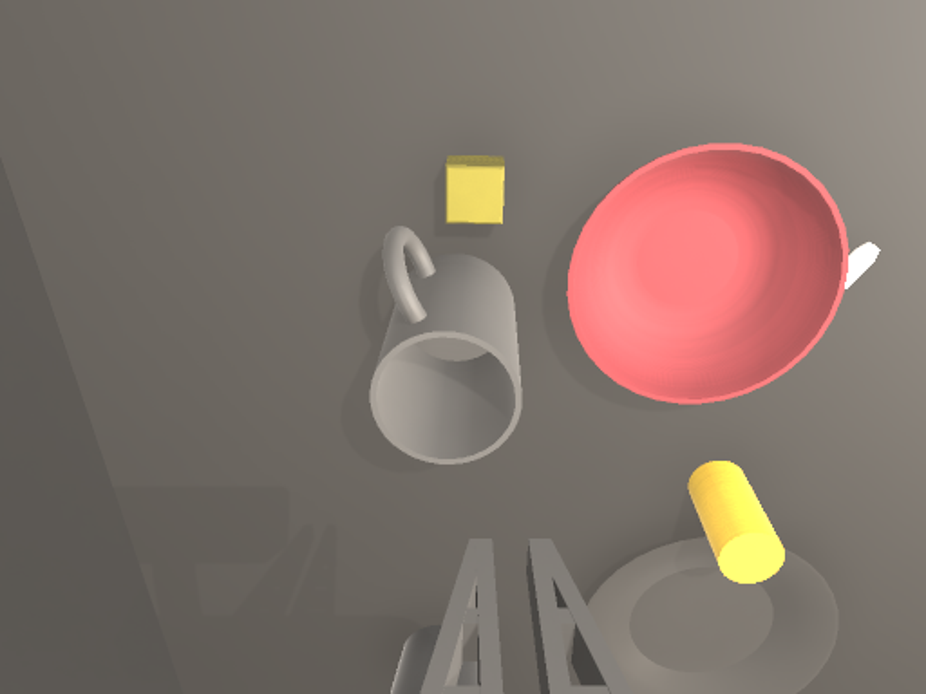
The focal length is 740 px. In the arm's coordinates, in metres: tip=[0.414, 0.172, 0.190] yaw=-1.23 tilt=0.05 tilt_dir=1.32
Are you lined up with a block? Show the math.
Block: pixel (474, 188)
Where the gripper would land: (496, 185)
Offset right in the image ≈ -0.011 m
Offset up in the image ≈ -0.001 m
Image right, in the arm's axes = (cos(yaw), sin(yaw)) = (cos(-1.23), sin(-1.23)) = (0.334, -0.942)
Image up, in the arm's axes = (-sin(yaw), cos(yaw)) = (0.942, 0.334)
Move = offset right × image right + offset up × image up = -0.011 × (0.334, -0.942) + (-0.001) × (0.942, 0.334) = (-0.005, 0.010) m
New position = tip + move = (0.414, 0.172) + (-0.005, 0.010) = (0.409, 0.182) m
Length of the move = √((-0.005)² + 0.010²) = 0.011 m
Lined up (within 0.02 m)? 0.011 < 0.02, so yes
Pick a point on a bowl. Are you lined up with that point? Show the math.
Bowl: pixel (708, 273)
Where the gripper would land: (496, 185)
Offset right in the image ≈ 0.124 m
Offset up in the image ≈ -0.055 m
Image right, in the arm's axes = (cos(yaw), sin(yaw)) = (cos(-1.23), sin(-1.23)) = (0.334, -0.942)
Image up, in the arm's axes = (-sin(yaw), cos(yaw)) = (0.942, 0.334)
Move = offset right × image right + offset up × image up = 0.124 × (0.334, -0.942) + (-0.055) × (0.942, 0.334) = (-0.010, -0.135) m
New position = tip + move = (0.414, 0.172) + (-0.010, -0.135) = (0.404, 0.037) m
Length of the move = √((-0.010)² + (-0.135)²) = 0.135 m
Lined up (within 0.02 m)? 0.135 ≥ 0.02, so no
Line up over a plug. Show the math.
Plug: pixel (859, 261)
Where the gripper would land: (496, 185)
Offset right in the image ≈ 0.204 m
Offset up in the image ≈ -0.043 m
Image right, in the arm's axes = (cos(yaw), sin(yaw)) = (cos(-1.23), sin(-1.23)) = (0.334, -0.942)
Image up, in the arm's axes = (-sin(yaw), cos(yaw)) = (0.942, 0.334)
Move = offset right × image right + offset up × image up = 0.204 × (0.334, -0.942) + (-0.043) × (0.942, 0.334) = (0.028, -0.207) m
New position = tip + move = (0.414, 0.172) + (0.028, -0.207) = (0.442, -0.035) m
Length of the move = √(0.028² + (-0.207)²) = 0.209 m
Lined up already (within 0.02 m)? 0.209 ≥ 0.02, so no
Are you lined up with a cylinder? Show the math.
Cylinder: pixel (735, 523)
Where the gripper would land: (496, 185)
Offset right in the image ≈ 0.143 m
Offset up in the image ≈ -0.188 m
Image right, in the arm's axes = (cos(yaw), sin(yaw)) = (cos(-1.23), sin(-1.23)) = (0.334, -0.942)
Image up, in the arm's axes = (-sin(yaw), cos(yaw)) = (0.942, 0.334)
Move = offset right × image right + offset up × image up = 0.143 × (0.334, -0.942) + (-0.188) × (0.942, 0.334) = (-0.129, -0.197) m
New position = tip + move = (0.414, 0.172) + (-0.129, -0.197) = (0.285, -0.025) m
Length of the move = √((-0.129)² + (-0.197)²) = 0.235 m
Lined up (within 0.02 m)? 0.235 ≥ 0.02, so no
